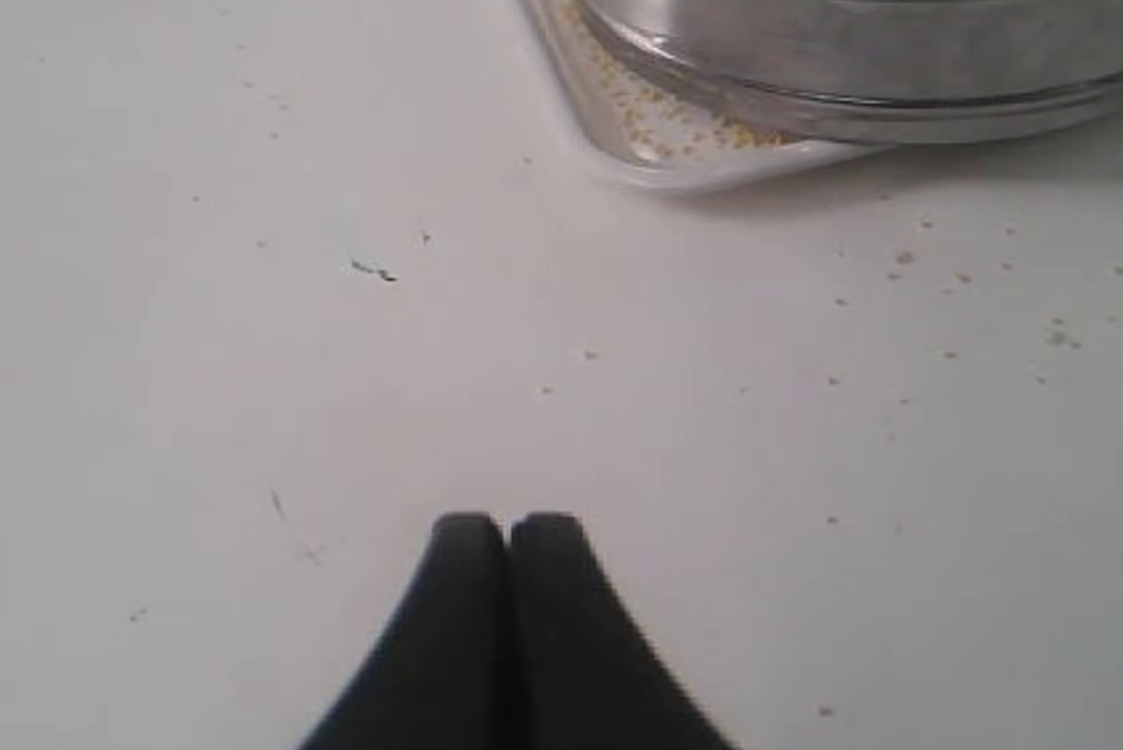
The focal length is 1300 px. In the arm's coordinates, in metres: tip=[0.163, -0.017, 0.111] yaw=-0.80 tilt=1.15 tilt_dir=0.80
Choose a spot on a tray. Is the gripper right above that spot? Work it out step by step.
Tray: at (531, 3)
Spot straight below the gripper: below the image
Offset right in the image ~ 0.004 m
Offset up in the image ~ 0.273 m
Image right, in the arm's axes = (cos(yaw), sin(yaw)) = (cos(-0.80), sin(-0.80)) = (0.697, -0.717)
Image up, in the arm's axes = (-sin(yaw), cos(yaw)) = (0.717, 0.697)
Move = offset right * image right + offset up * image up = 0.004 * (0.697, -0.717) + 0.273 * (0.717, 0.697) = (0.199, 0.187) m
New position = tip + move = (0.163, -0.017) + (0.199, 0.187) = (0.362, 0.170) m
Length of the move = sqrt(0.199**2 + 0.187**2) = 0.273 m
Lined up (within 0.02 m)? 0.273 >= 0.02, so no
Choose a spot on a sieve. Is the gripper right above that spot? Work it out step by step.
Sieve: at (917, 3)
Spot straight below the gripper: below the image
Offset right in the image ~ 0.089 m
Offset up in the image ~ 0.180 m
Image right, in the arm's axes = (cos(yaw), sin(yaw)) = (cos(-0.80), sin(-0.80)) = (0.697, -0.717)
Image up, in the arm's axes = (-sin(yaw), cos(yaw)) = (0.717, 0.697)
Move = offset right * image right + offset up * image up = 0.089 * (0.697, -0.717) + 0.180 * (0.717, 0.697) = (0.191, 0.062) m
New position = tip + move = (0.163, -0.017) + (0.191, 0.062) = (0.354, 0.045) m
Length of the move = sqrt(0.191**2 + 0.062**2) = 0.201 m
Lined up (within 0.02 m)? 0.201 >= 0.02, so no
